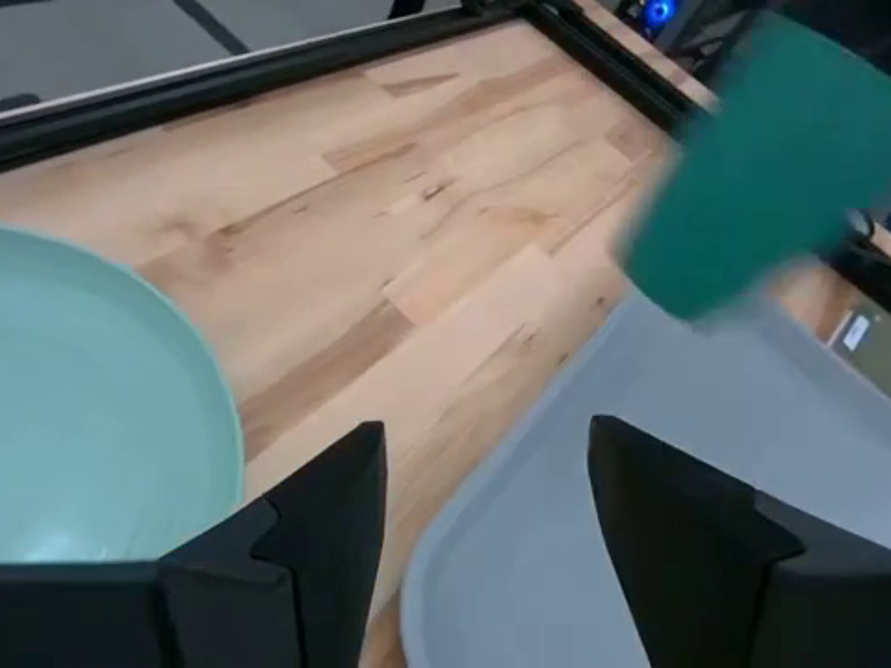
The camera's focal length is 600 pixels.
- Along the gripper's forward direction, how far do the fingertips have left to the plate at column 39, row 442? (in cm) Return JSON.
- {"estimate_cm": 14.7}
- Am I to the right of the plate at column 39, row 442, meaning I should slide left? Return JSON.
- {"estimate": true}
